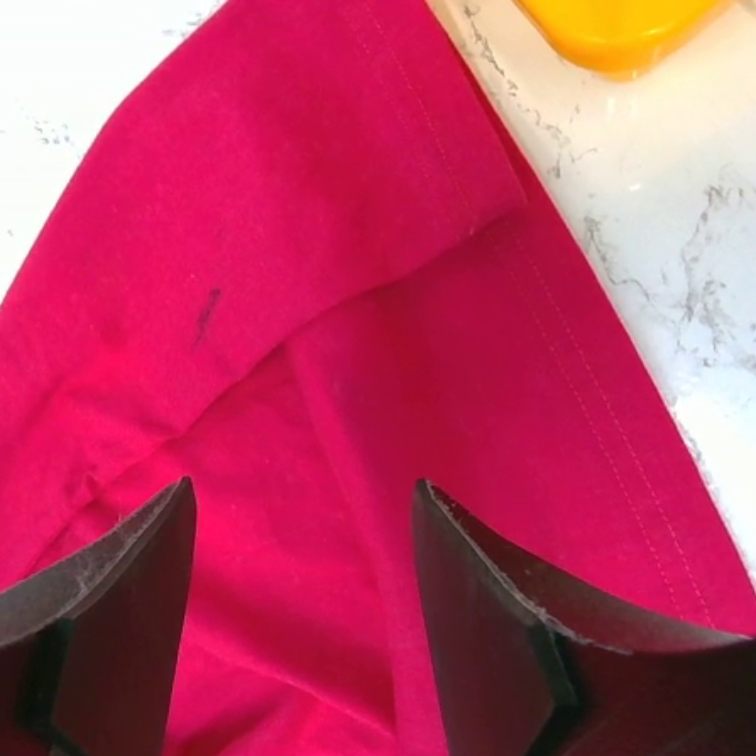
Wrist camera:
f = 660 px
**Question:** Please find the distance between the yellow tray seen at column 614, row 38 and the gripper's fingertips. I need it in centimetres.
**Answer:** 11.4

**Question:** Please find the distance between the red cloth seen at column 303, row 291 and the gripper's fingertips. I need it in centimetres.
**Answer:** 8.1

